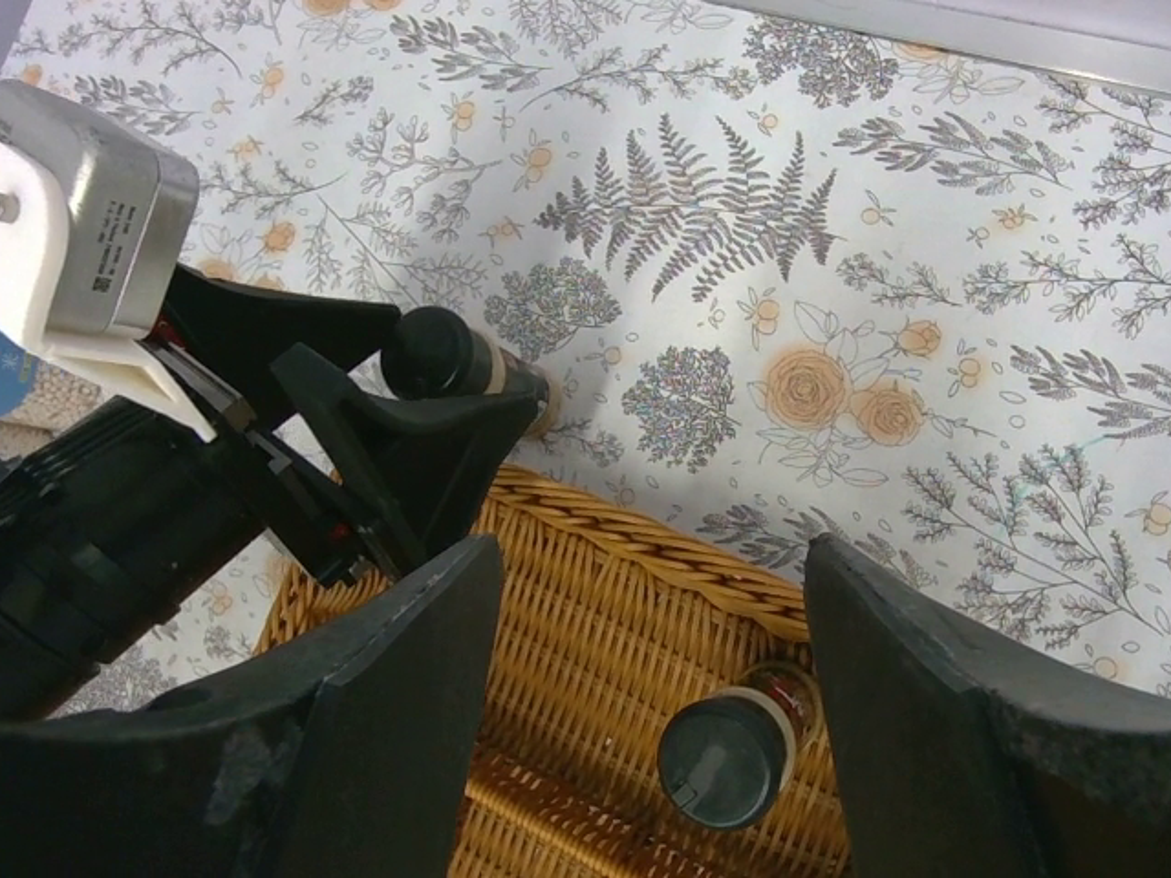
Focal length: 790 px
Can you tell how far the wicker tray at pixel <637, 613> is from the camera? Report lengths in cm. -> About 37.4 cm from the camera.
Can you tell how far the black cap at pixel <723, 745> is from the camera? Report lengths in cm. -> About 25.1 cm from the camera.
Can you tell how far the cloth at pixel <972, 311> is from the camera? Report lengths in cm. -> About 36.6 cm from the camera.
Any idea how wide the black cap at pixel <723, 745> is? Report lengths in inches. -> 1.6 in
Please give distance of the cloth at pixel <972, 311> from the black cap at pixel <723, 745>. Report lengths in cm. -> My estimate is 23.2 cm.
